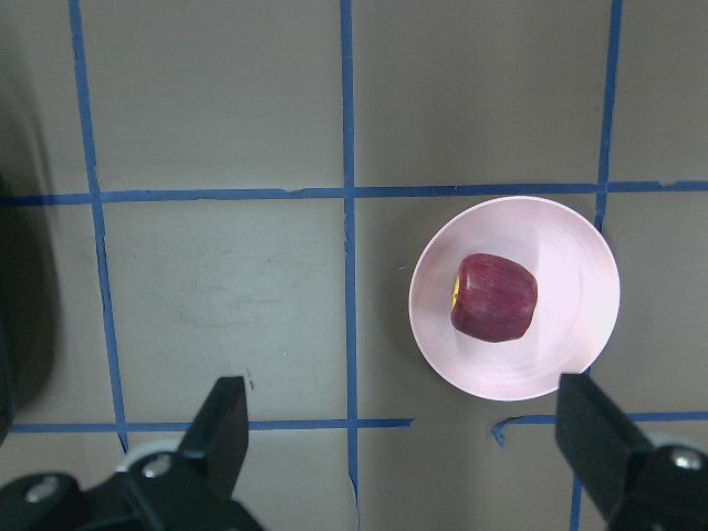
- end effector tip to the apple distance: 0.290 m
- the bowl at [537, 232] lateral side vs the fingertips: right
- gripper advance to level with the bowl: 0.343 m
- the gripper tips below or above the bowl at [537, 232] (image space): below
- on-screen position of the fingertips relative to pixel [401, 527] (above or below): above
